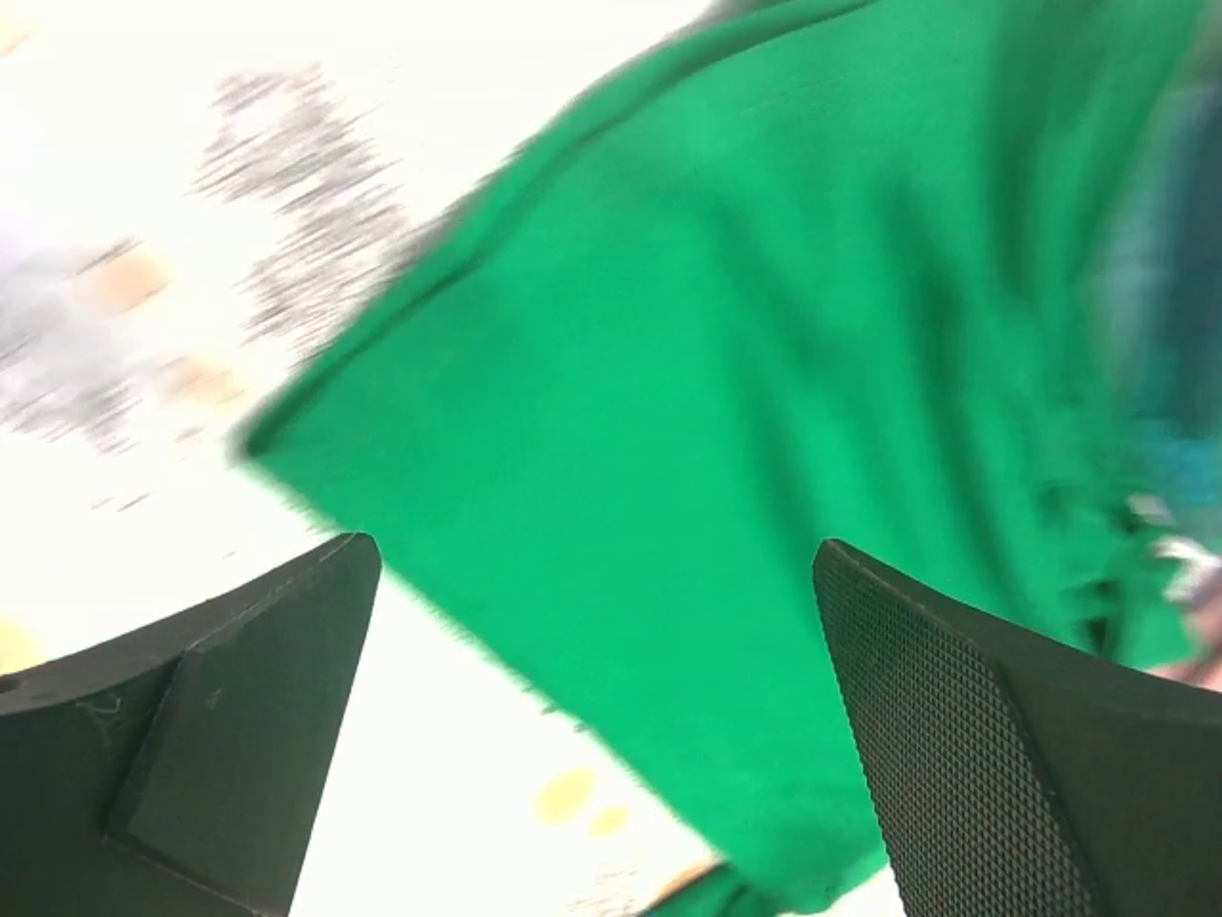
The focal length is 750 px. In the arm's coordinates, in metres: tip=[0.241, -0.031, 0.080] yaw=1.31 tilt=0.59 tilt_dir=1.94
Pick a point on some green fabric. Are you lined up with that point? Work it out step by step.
Green fabric: pixel (760, 314)
Spot straight below the gripper: (467, 413)
Error right in the picture ≈ 0.096 m
Error up in the picture ≈ 0.012 m
Picture right, in the arm's axes = (cos(yaw), sin(yaw)) = (cos(1.31), sin(1.31)) = (0.258, 0.966)
Picture up, in the arm's axes = (-sin(yaw), cos(yaw)) = (-0.966, 0.258)
Move = error right × picture right + error up × picture up = 0.096 × (0.258, 0.966) + 0.012 × (-0.966, 0.258) = (0.013, 0.096) m
Target = tip + move = (0.241, -0.031) + (0.013, 0.096) = (0.254, 0.065) m
Length of the move = √(0.013² + 0.096²) = 0.097 m
Lined up (within 0.02 m)? 0.097 ≥ 0.02, so no
